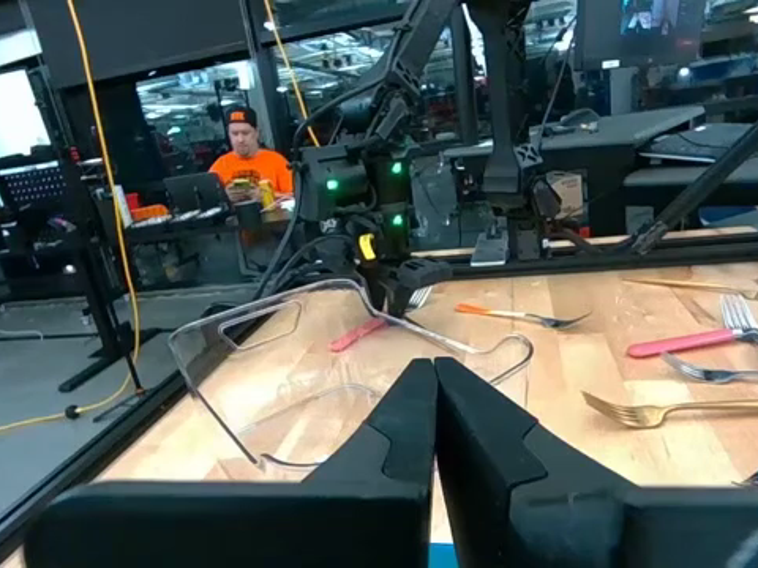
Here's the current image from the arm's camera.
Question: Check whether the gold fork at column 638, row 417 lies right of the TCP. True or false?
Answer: True

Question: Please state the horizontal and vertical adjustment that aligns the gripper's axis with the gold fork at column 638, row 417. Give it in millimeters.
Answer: right 184 and down 168

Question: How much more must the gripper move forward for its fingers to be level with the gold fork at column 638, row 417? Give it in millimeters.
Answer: 234

